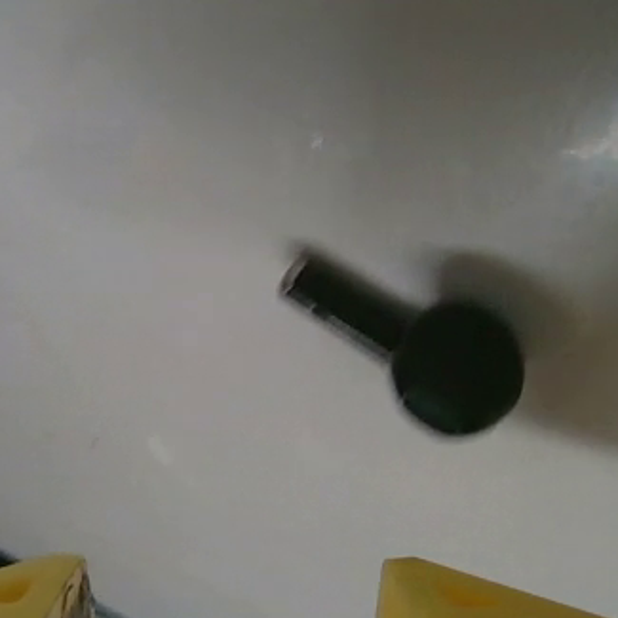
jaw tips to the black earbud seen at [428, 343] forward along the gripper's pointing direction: 0.3 inches
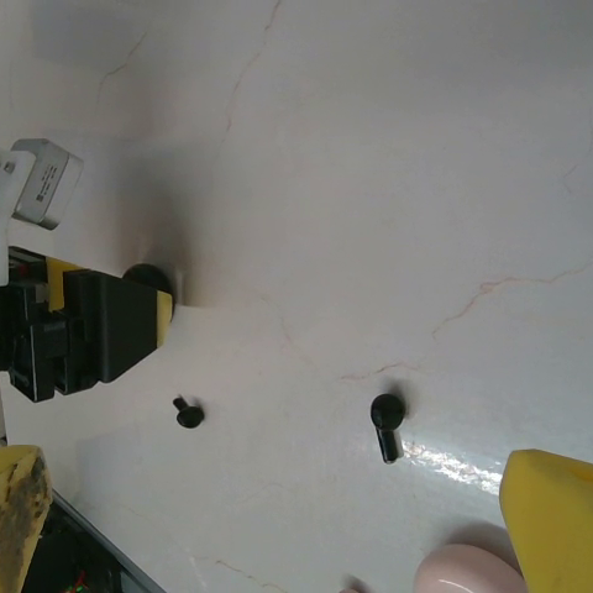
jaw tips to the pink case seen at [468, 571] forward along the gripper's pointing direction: 1.7 inches
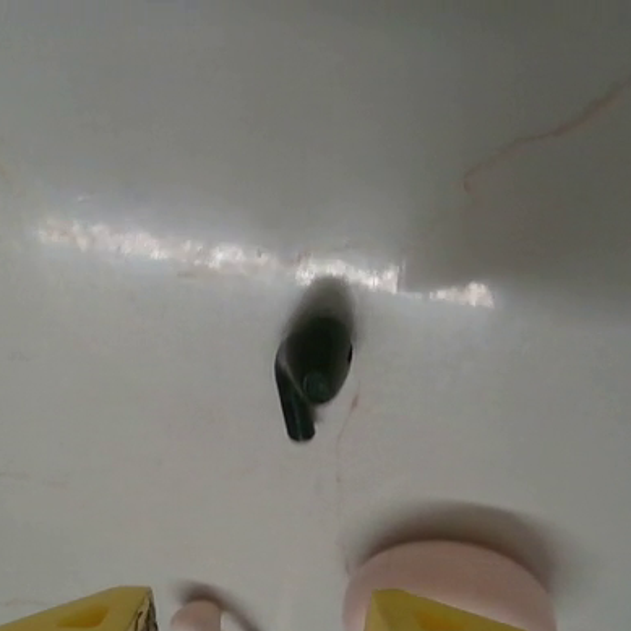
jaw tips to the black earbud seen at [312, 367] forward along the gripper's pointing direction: 1.3 inches
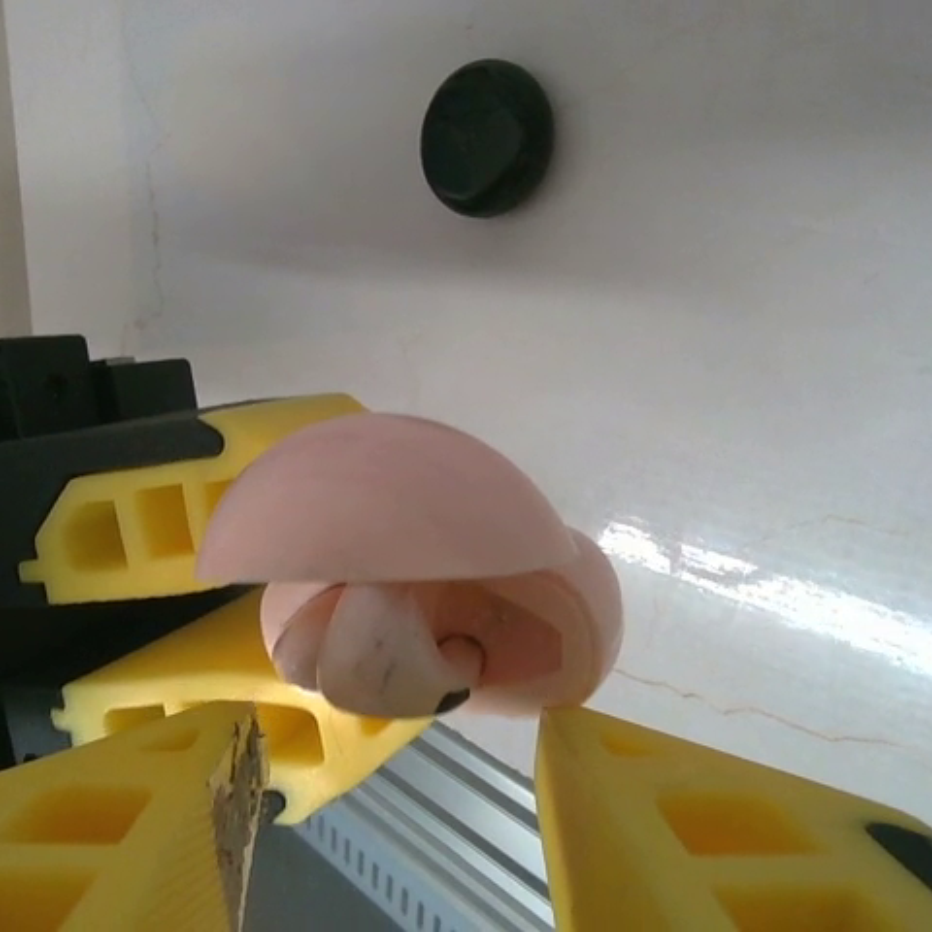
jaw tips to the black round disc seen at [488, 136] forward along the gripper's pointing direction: 7.8 inches
